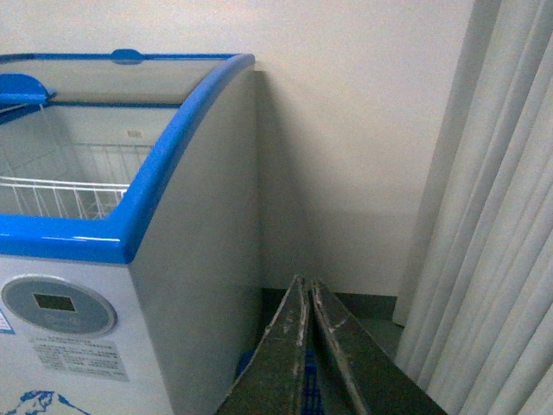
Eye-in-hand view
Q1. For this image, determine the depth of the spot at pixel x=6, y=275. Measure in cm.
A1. 31.0

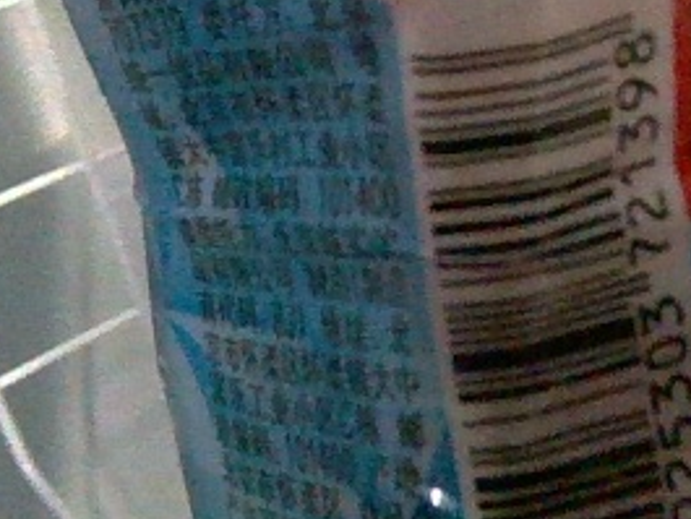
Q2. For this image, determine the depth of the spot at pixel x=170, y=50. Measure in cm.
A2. 6.6

